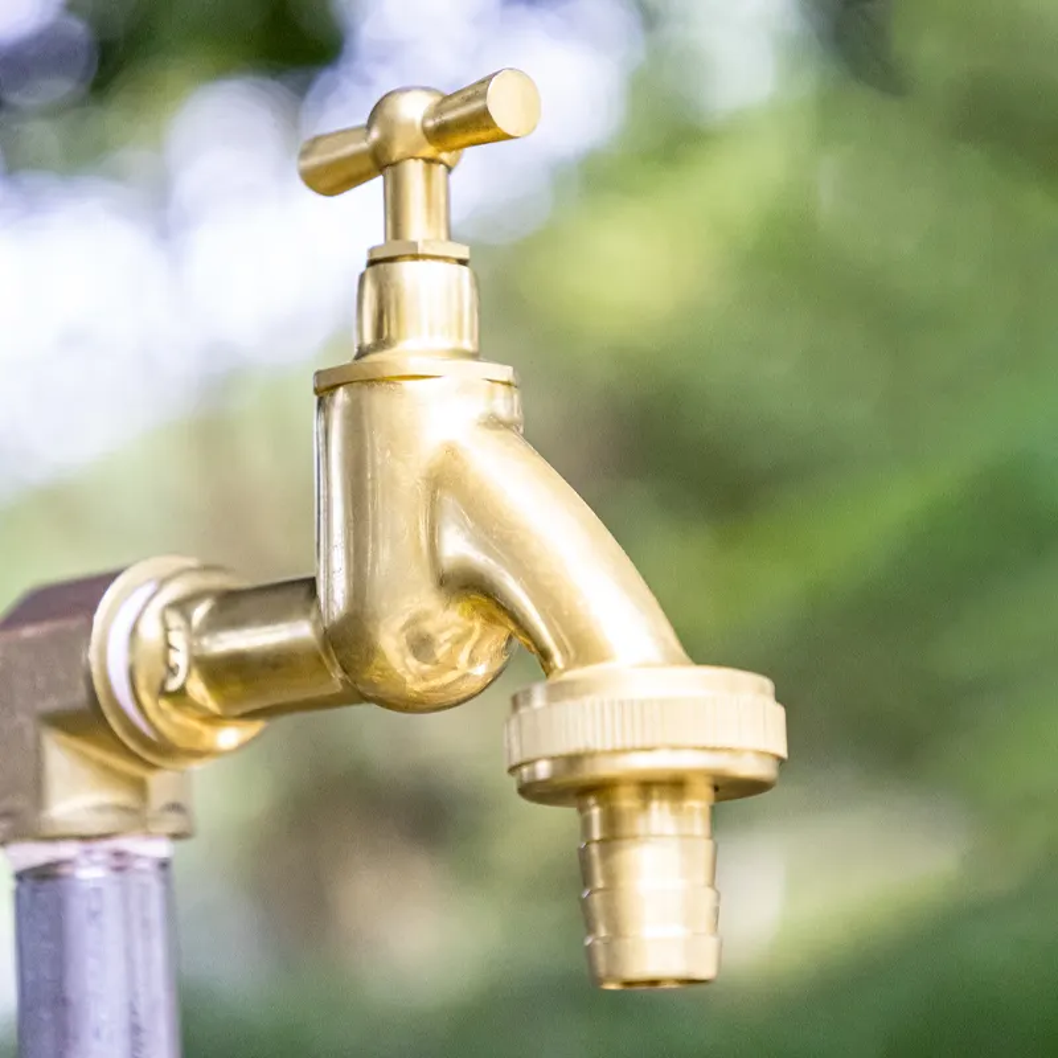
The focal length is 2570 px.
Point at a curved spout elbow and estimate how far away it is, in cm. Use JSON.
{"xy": [544, 561], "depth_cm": 29.6}
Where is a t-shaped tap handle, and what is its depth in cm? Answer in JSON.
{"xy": [422, 147], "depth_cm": 31.0}
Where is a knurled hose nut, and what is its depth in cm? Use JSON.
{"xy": [647, 800], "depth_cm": 28.6}
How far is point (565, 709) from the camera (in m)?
0.282
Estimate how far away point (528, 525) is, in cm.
29.9
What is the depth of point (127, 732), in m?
0.325
